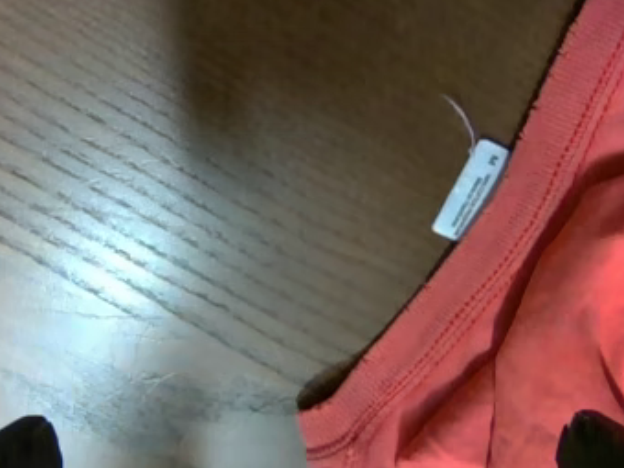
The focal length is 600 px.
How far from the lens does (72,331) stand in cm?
18.6

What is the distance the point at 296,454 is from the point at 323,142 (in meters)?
0.111

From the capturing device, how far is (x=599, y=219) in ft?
0.561

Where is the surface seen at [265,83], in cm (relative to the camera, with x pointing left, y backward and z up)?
(1.3, -16.8, 4.2)

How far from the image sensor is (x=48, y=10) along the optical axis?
6.13 inches

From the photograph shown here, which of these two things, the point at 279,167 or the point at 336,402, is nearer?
the point at 279,167

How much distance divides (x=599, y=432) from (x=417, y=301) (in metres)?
0.109

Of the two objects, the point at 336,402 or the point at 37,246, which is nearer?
the point at 37,246

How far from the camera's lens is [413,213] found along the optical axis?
0.608 feet

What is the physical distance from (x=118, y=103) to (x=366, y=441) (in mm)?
137

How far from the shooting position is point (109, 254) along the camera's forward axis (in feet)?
0.589

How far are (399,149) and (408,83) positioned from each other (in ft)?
0.063

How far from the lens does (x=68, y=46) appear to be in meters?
0.159

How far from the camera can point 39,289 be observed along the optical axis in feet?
0.593

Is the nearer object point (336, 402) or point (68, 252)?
point (68, 252)

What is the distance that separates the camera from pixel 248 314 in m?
0.191

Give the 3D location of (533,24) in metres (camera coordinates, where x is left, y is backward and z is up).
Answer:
(-0.063, -0.170, 0.060)

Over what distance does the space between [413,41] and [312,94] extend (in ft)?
0.105

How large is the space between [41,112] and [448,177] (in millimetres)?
119

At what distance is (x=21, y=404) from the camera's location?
193 mm

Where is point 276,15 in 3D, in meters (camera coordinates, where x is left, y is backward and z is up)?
(0.010, -0.162, 0.059)
